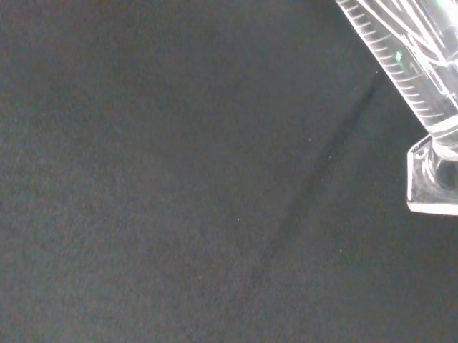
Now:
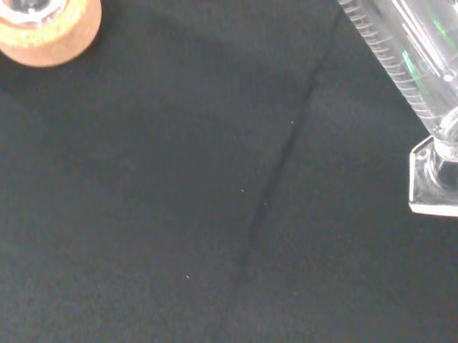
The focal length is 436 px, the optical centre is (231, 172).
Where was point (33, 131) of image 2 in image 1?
[85, 26]
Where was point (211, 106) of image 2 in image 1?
[294, 35]
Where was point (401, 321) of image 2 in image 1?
[434, 290]
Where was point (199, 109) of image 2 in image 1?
[280, 36]
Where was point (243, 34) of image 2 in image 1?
out of view
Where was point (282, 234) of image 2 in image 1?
[341, 190]
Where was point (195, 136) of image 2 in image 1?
[271, 67]
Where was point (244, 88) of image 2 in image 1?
[334, 19]
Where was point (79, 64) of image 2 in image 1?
out of view
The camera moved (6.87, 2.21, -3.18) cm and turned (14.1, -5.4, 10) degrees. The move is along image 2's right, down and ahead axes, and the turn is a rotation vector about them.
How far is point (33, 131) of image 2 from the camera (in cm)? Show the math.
Match in image 1: (85, 26)
Lens distortion: small
Corrected for the turn = (85, 26) rotated by (-14.1, 5.4, -10) degrees = (122, 162)
Shift in x = 122 - 33 = 89 px
Pixels from centre = 122 - 231 = -109 px
Depth = (focal length · move right - pixels from centre · move ahead) / shift = (436 · 6.87 - (-109) · (-3.18)) / 89 = (2995.32 - 346.62) / 89 = 2648.7 / 89 = 29.8 cm
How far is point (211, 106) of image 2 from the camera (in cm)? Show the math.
Match in image 1: (294, 35)
Lens distortion: small
Corrected for the turn = (294, 35) rotated by (-14.1, 5.4, -10) degrees = (318, 133)
Shift in x = 318 - 211 = 107 px
Pixels from centre = 318 - 231 = 87 px
Depth = (focal length · move right - pixels from centre · move ahead) / shift = (436 · 6.87 - 87 · (-3.18)) / 107 = (2995.32 - (-276.66)) / 107 = 3271.98 / 107 = 30.6 cm
